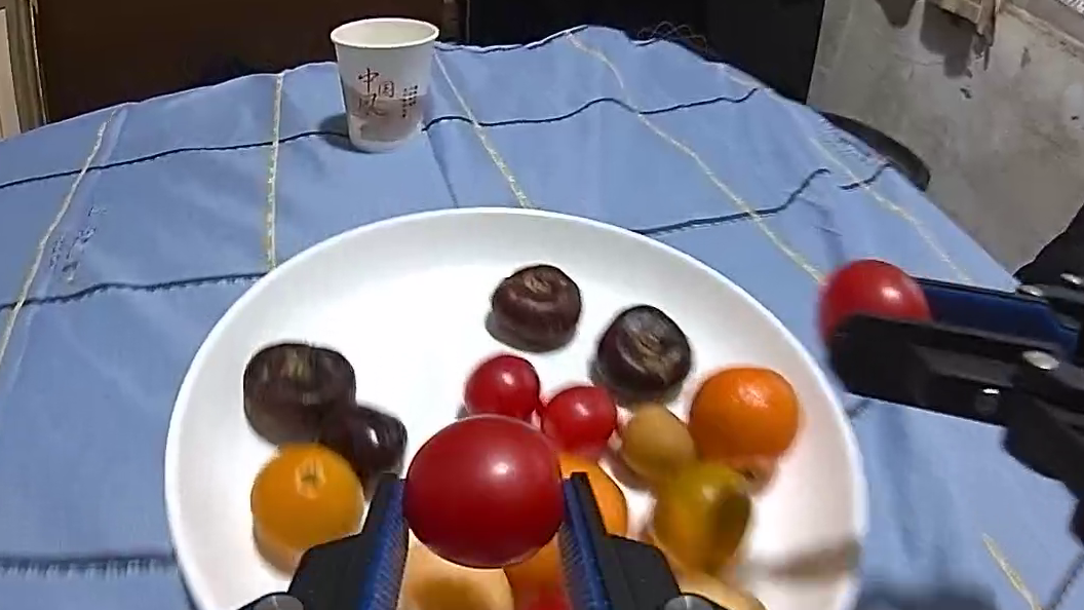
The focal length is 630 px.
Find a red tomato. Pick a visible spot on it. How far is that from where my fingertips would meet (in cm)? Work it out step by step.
Where the fingertips would meet: at (479, 503), depth ≈ 13.1 cm
Red tomato: at (480, 488), depth ≈ 10.5 cm
Forward = object depth - fingertip depth = 10.5 - 13.1 = -2.6 cm
Right of the fingertips ≈ 0.0 cm
Down from the fingertips ≈ -0.9 cm
Total distance = √(forward² + right² + down²) = √((-2.6)² + 0.0² + (-0.9)²) = 2.8 cm
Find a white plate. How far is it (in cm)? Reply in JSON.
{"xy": [395, 294], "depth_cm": 28.7}
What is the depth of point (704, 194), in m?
0.41
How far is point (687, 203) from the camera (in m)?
0.40
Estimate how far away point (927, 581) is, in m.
0.20
